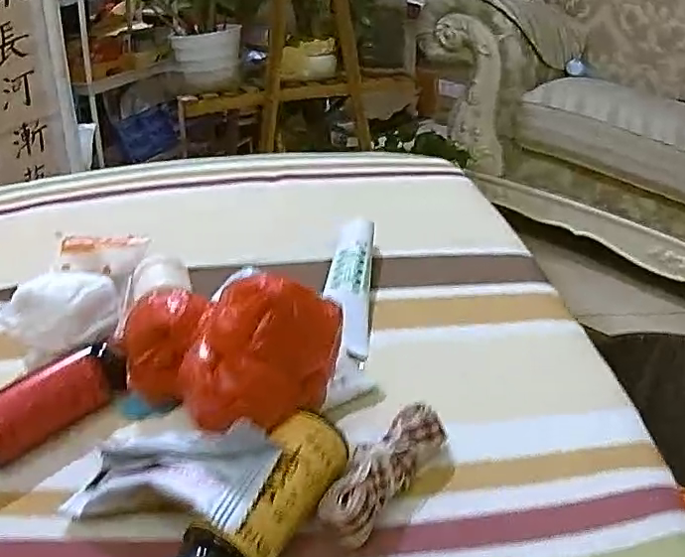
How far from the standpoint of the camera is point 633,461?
18.6cm

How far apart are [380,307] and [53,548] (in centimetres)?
16.6

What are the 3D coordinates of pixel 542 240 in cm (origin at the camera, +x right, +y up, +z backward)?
(58.6, 13.0, -173.8)

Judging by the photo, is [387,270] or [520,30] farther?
[520,30]

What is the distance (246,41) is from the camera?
131.1 cm

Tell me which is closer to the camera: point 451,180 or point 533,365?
point 533,365

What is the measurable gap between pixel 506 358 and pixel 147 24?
1704mm

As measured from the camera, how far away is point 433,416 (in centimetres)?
18.5

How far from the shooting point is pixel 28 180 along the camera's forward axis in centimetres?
102.5

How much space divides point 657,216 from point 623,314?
0.915ft

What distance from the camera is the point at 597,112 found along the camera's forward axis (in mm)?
1438

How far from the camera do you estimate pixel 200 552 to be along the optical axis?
0.135 m

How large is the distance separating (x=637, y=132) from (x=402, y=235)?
4.295 ft

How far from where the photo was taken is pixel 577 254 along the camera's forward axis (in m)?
1.675

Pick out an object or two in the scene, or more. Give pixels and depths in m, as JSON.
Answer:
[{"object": "foil wrapper", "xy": [172, 473], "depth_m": 0.150}, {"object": "white tube", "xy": [350, 279], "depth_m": 0.265}, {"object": "plant stand", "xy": [277, 47], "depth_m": 1.203}, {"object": "red cylinder", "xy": [43, 413], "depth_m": 0.187}, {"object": "red plastic bag", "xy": [266, 348], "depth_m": 0.166}, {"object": "yellow-labelled dark bottle", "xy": [271, 517], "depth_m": 0.143}]

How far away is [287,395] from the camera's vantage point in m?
0.169

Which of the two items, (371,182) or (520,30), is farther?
(520,30)

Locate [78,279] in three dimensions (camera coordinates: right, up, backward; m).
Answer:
(-0.099, 0.003, -0.217)
